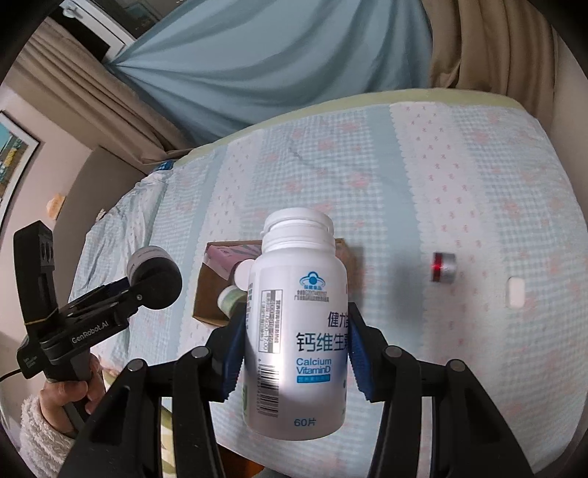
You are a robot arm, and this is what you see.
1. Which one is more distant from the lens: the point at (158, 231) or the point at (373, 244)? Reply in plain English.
Looking at the point at (158, 231) and the point at (373, 244), the one further back is the point at (158, 231).
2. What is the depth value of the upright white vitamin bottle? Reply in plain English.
In camera coordinates, the upright white vitamin bottle has a depth of 7.9cm.
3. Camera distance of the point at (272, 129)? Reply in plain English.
Relative to the camera, the point at (272, 129) sits at a depth of 68.3cm.
